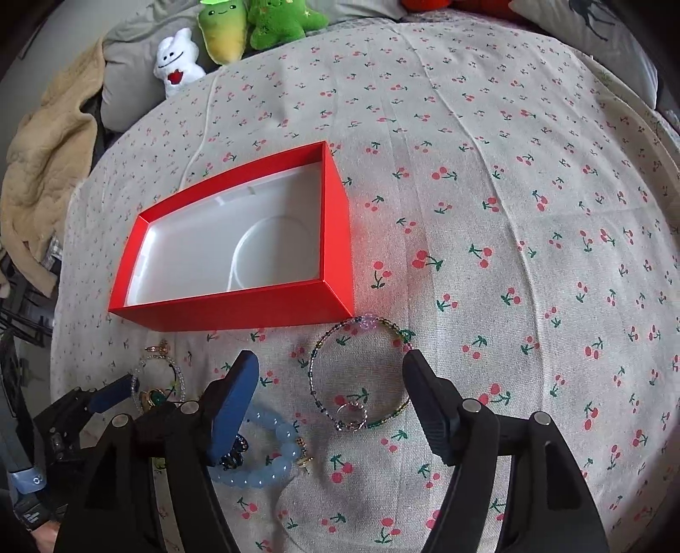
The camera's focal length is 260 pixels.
From the lens, the open red box at (238,255) is about sixteen centimetres away.
From the lens, the spot at (188,156) is about twenty-eight centimetres away.
From the lens, the bed cover at (531,255) is about thirteen centimetres away.
From the lens, the spot at (514,358) is about eleven centimetres away.
From the lens, the spot at (313,149) is about fourteen centimetres away.
From the lens, the spot at (525,131) is about sixteen centimetres away.
